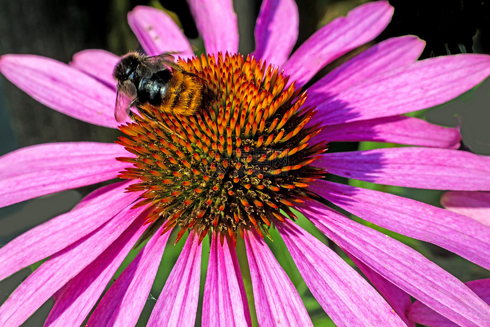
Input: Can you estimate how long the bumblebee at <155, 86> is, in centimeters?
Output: 1.4 cm.
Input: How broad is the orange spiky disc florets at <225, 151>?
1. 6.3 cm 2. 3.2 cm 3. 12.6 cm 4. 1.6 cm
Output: 2. 3.2 cm
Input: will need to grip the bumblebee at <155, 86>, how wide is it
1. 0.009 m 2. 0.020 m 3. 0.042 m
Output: 1. 0.009 m
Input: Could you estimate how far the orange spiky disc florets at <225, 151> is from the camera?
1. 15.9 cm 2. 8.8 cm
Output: 2. 8.8 cm
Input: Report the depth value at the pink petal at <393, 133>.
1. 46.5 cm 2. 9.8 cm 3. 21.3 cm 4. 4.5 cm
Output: 2. 9.8 cm
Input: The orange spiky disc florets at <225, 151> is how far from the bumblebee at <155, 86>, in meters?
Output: 0.015 m.
